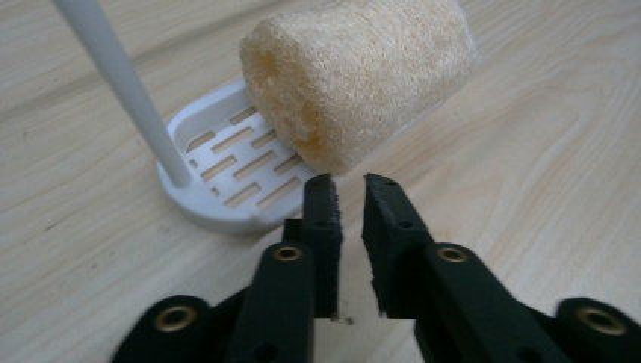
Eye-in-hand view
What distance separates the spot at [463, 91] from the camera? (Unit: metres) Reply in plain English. The spot at [463, 91] lies at roughly 0.184 m from the camera.
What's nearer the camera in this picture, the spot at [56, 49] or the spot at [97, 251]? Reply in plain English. Looking at the spot at [56, 49] and the spot at [97, 251], what sits nearer the lens is the spot at [97, 251].
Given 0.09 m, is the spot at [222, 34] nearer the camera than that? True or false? false
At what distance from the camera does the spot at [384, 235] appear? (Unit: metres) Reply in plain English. The depth at the spot at [384, 235] is 0.081 m.
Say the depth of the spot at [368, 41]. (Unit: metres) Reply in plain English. The z-distance from the camera to the spot at [368, 41] is 0.113 m.
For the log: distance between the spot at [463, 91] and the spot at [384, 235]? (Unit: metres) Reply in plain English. In the real scene, the spot at [463, 91] and the spot at [384, 235] are separated by 0.138 m, point to point.
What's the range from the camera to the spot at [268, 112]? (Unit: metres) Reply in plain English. The range from the camera to the spot at [268, 112] is 0.134 m.
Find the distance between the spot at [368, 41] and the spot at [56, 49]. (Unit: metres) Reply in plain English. The actual distance between the spot at [368, 41] and the spot at [56, 49] is close to 0.175 m.
